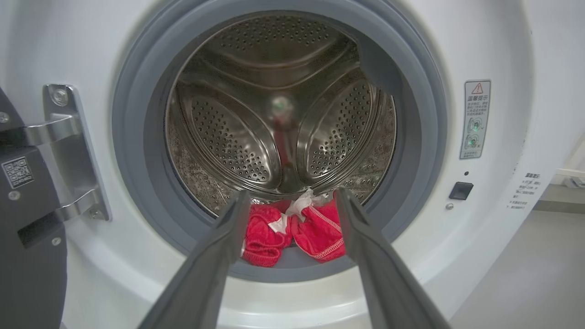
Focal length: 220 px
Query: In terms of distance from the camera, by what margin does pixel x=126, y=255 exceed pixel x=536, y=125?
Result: 6.5 centimetres.
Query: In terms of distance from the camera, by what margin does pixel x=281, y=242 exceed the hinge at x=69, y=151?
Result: 12.9 centimetres.
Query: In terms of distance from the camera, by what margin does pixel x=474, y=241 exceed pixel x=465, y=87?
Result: 6.2 centimetres.
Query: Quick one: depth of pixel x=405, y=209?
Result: 25.2 centimetres.
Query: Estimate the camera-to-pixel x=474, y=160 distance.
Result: 23.0 centimetres.
